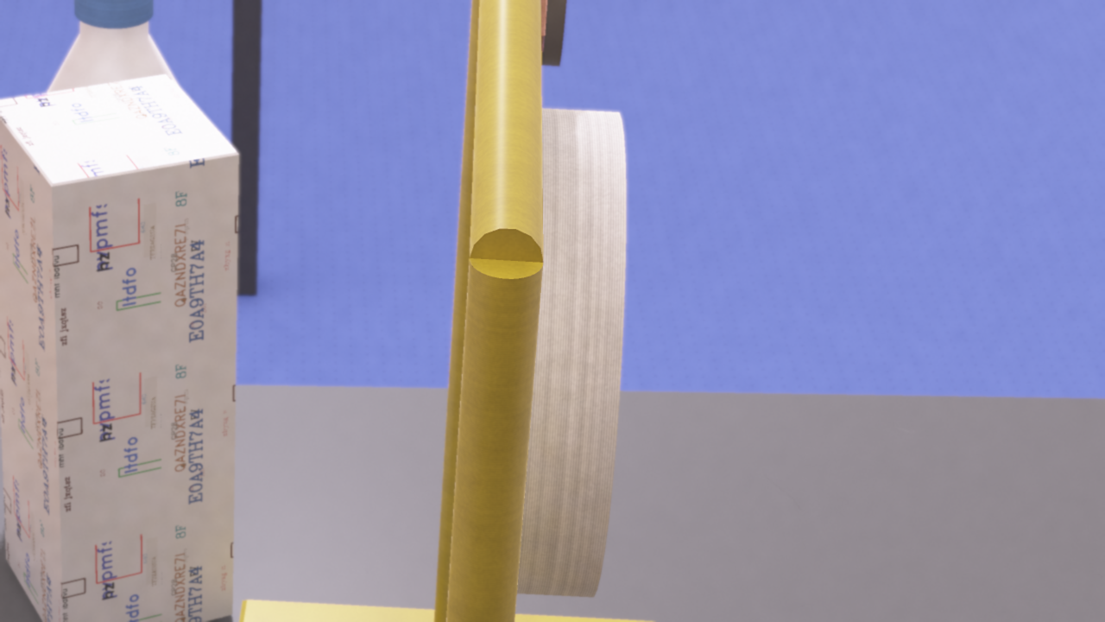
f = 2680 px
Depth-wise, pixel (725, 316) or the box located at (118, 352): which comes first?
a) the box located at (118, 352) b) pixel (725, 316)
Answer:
a
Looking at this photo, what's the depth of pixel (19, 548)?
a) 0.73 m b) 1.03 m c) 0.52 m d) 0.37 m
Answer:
b
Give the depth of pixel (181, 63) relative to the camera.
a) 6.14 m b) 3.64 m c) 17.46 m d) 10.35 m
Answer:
b
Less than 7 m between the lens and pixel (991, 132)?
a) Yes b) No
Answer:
a
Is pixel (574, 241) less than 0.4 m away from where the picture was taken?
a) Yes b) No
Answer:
b
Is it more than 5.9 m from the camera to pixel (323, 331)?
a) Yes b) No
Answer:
b
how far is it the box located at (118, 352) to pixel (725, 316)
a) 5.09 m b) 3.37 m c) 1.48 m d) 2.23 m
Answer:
d
